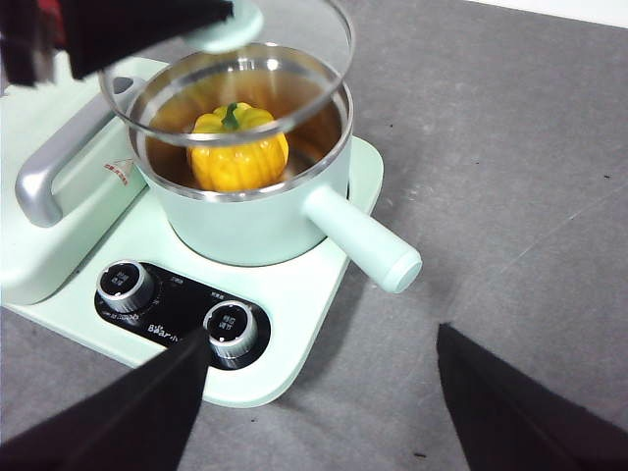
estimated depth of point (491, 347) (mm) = 353
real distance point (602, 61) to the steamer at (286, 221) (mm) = 506
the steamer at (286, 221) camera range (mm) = 297
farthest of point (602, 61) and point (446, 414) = point (602, 61)
